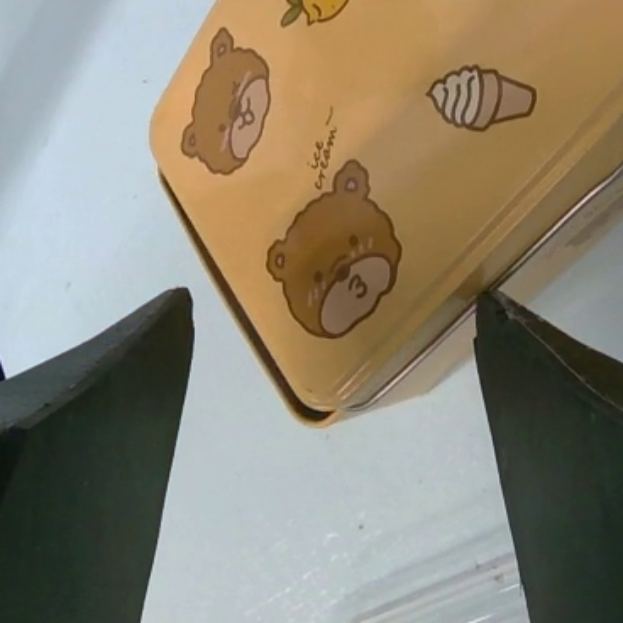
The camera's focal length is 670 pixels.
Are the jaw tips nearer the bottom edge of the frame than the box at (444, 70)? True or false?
True.
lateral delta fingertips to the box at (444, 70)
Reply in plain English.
My estimate is 26mm right.
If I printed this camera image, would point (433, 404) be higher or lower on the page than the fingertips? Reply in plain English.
Point (433, 404) is lower in the camera image.
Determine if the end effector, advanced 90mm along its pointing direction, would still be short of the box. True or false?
False.
